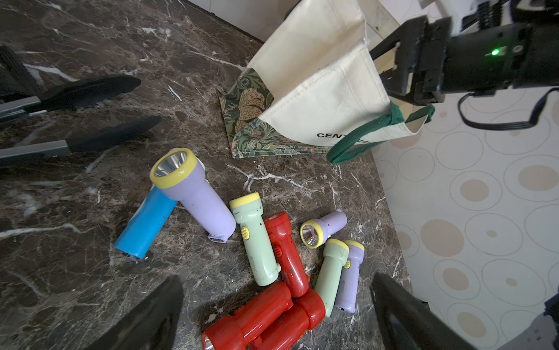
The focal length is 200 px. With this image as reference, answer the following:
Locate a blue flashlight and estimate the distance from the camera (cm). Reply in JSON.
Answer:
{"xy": [144, 224], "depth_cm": 19.7}

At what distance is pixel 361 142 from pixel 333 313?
11.82 inches

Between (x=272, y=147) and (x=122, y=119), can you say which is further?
(x=272, y=147)

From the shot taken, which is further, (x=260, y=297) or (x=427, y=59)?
(x=260, y=297)

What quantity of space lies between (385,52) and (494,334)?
751 millimetres

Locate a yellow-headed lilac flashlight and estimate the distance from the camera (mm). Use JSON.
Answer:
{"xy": [196, 200], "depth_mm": 208}

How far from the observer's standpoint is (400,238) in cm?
68.6

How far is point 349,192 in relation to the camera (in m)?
0.523

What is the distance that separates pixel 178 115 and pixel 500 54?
373mm

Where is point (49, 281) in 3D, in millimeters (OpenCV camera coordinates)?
(-201, 88, 173)

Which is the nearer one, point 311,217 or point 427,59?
point 427,59

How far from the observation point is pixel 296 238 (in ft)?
1.195

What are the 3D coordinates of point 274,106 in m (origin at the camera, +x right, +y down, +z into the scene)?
(-0.003, -0.083, 0.251)

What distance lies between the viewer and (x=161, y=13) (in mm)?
320

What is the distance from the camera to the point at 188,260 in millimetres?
245

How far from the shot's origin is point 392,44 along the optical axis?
219mm

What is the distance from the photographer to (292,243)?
308 millimetres

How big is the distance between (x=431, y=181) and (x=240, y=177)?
0.628 metres

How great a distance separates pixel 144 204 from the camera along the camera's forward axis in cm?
20.5
